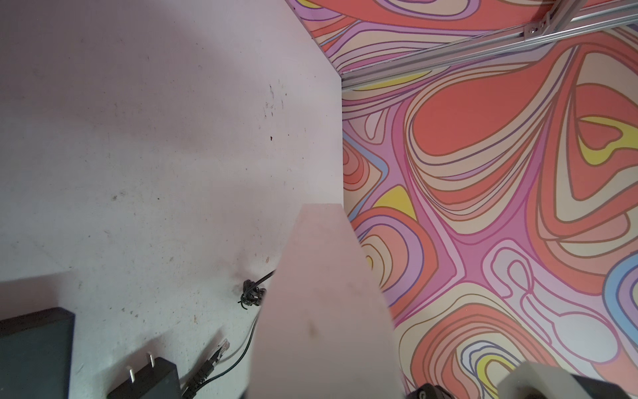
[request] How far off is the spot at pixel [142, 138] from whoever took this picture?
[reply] 7.0in
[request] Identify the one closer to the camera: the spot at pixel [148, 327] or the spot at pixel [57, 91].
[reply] the spot at pixel [57, 91]
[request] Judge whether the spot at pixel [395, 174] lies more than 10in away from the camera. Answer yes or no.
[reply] yes
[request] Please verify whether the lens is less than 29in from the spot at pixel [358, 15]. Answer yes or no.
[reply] yes
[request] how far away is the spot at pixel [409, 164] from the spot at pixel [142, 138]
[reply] 22.0in
